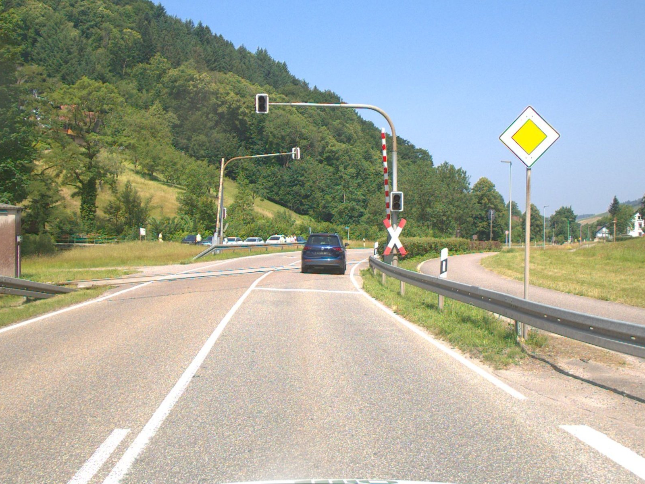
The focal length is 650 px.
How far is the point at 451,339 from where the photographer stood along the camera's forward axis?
9923mm

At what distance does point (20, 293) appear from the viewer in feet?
41.2

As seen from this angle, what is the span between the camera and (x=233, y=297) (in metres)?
16.3

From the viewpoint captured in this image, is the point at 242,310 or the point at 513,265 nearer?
the point at 242,310

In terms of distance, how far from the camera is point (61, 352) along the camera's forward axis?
820cm

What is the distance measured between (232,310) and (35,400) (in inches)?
291

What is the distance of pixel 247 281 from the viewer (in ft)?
70.5

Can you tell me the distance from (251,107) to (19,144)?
2825 centimetres

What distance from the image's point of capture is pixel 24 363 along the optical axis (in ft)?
24.8

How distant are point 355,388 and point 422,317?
5.63m

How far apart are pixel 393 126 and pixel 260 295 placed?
855cm

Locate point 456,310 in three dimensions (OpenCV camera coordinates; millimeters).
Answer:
(2421, 1183, 11853)

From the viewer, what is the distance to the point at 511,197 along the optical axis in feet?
144

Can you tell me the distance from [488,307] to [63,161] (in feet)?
235

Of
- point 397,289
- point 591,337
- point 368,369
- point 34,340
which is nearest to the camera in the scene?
point 591,337

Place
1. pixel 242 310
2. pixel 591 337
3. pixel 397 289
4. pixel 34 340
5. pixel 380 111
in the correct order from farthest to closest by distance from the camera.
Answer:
pixel 380 111 → pixel 397 289 → pixel 242 310 → pixel 34 340 → pixel 591 337

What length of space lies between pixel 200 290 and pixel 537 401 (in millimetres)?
12488

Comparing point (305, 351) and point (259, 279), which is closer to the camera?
point (305, 351)

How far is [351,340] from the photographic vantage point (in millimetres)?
10008

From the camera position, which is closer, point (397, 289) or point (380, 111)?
point (397, 289)

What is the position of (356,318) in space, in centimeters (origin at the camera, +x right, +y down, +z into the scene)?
(66, 141, 1261)

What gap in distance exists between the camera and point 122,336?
9606mm

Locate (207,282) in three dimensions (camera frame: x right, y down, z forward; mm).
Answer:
(-3695, 1232, 20941)
